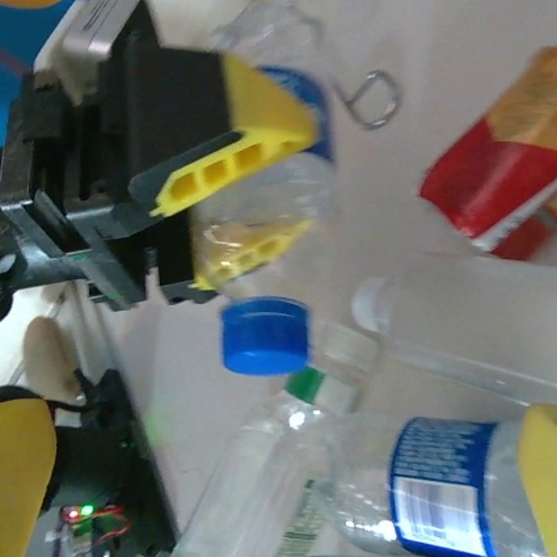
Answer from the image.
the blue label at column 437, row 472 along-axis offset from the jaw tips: 7.0 centimeters.
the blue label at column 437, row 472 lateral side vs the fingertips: Right.
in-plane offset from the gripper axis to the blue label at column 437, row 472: 6.0 centimeters to the right / 9.8 centimeters down.
